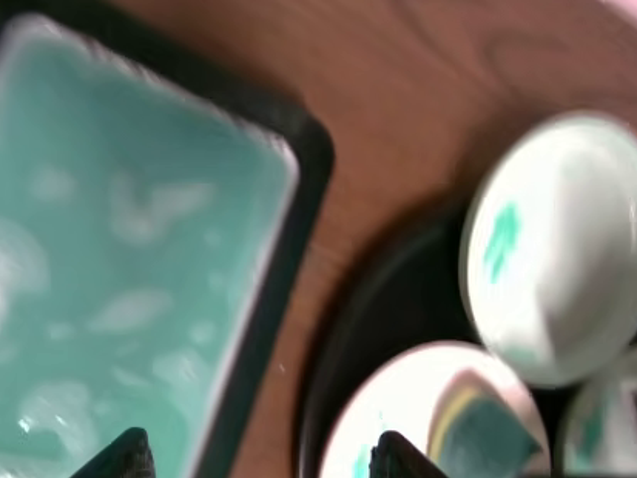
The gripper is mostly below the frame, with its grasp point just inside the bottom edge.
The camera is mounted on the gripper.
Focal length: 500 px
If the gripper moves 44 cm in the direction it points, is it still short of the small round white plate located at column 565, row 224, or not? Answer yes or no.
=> No.
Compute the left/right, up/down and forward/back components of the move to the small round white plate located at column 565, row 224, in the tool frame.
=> It's 21.9 cm to the right, 5.1 cm down and 27.1 cm forward.
